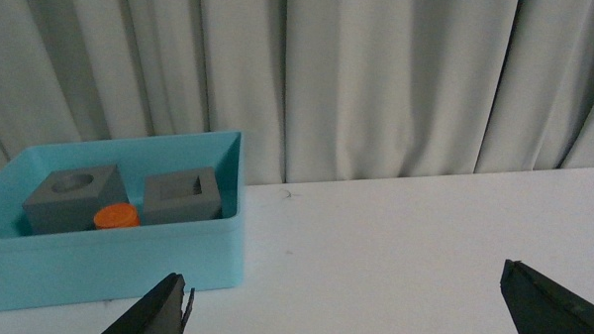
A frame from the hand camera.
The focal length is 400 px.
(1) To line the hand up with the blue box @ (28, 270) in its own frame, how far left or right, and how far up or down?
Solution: The gripper should go 285 mm to the left and 205 mm down.
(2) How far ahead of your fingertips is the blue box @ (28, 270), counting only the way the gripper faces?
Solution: Something like 230 mm.
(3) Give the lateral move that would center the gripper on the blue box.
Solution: 285 mm to the left.
